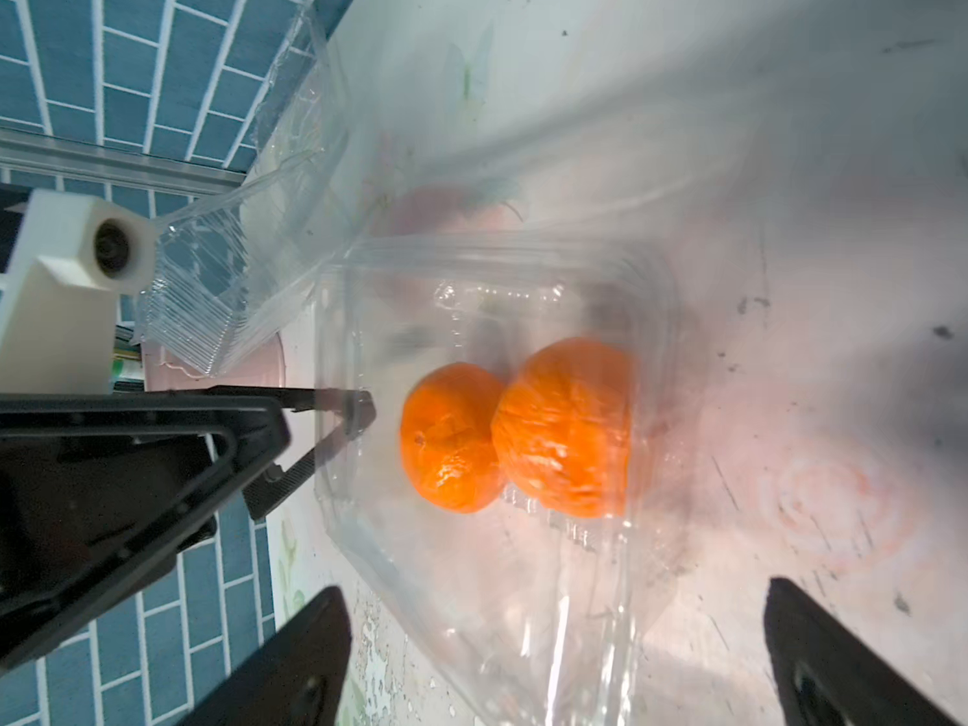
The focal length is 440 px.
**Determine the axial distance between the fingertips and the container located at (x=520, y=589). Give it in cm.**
Looks like 8.6 centimeters.

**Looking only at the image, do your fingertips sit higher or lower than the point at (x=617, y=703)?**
In the image, the fingertips appear higher than the point at (x=617, y=703).

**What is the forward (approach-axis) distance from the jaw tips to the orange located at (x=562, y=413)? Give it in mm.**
The orange located at (x=562, y=413): 57 millimeters.

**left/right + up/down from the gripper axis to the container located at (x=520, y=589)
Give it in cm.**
Move the gripper 1.4 centimeters to the left and 11.3 centimeters down.

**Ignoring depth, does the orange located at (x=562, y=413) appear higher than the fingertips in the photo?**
Yes.

